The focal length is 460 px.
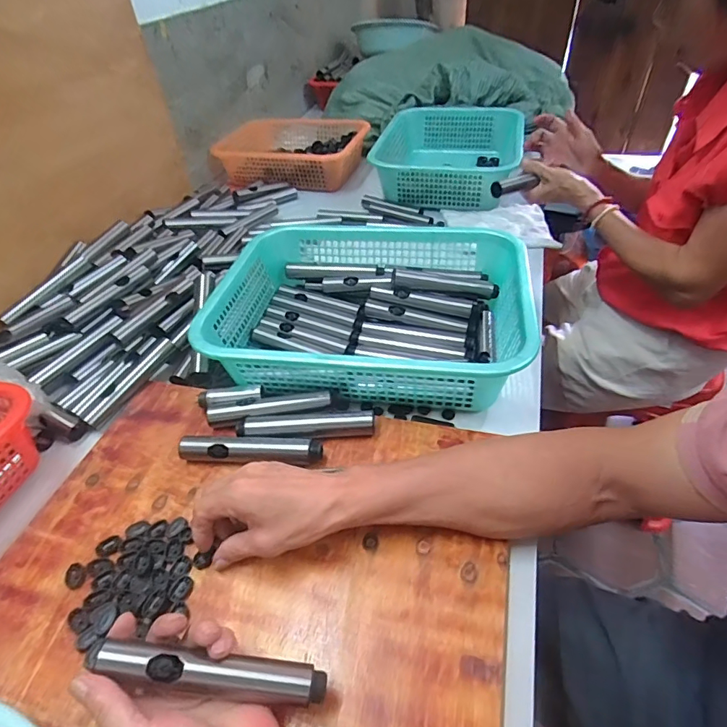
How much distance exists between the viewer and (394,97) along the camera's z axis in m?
1.213

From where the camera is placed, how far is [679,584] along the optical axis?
982 mm

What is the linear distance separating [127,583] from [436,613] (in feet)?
0.873

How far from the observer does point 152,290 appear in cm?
71.0

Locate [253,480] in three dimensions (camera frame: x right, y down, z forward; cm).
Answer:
(-9.3, 9.9, 38.7)

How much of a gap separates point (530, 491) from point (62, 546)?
0.434 m

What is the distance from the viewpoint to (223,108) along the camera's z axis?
3.508 ft

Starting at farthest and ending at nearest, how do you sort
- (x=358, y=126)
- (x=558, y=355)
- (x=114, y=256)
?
(x=358, y=126) > (x=558, y=355) > (x=114, y=256)

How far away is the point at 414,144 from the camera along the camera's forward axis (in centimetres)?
115.5

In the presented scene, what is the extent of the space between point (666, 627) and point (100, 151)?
3.450ft

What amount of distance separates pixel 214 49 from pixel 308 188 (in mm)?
360

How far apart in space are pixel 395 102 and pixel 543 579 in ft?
3.784

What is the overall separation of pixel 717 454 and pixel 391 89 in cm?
122.8

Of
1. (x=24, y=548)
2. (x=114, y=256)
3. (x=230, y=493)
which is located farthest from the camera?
(x=114, y=256)

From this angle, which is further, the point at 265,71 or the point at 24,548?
the point at 265,71

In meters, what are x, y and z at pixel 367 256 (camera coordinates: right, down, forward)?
(0.006, -0.162, 0.693)

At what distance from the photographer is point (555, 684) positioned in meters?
0.478

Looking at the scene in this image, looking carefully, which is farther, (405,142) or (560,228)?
(405,142)

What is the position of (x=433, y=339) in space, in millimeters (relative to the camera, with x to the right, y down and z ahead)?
(91, -32, 603)

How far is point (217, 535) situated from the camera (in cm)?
42.4

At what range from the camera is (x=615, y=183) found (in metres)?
0.805

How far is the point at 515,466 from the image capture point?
1.310 feet

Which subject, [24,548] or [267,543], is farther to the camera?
[24,548]
